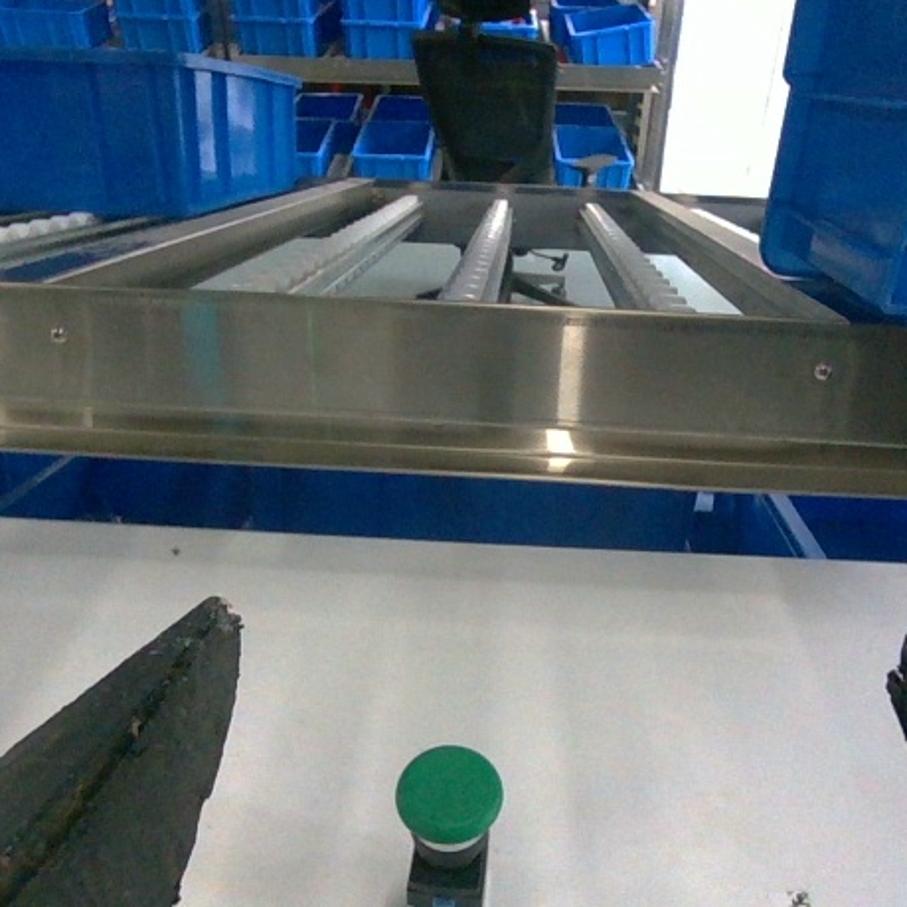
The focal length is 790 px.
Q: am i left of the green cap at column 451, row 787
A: no
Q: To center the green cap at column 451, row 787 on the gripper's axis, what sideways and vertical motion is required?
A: It's 2.6cm to the left and 16.8cm down in the gripper's frame.
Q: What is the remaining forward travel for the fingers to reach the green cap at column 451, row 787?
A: Roughly 10.1cm ahead of the tips.
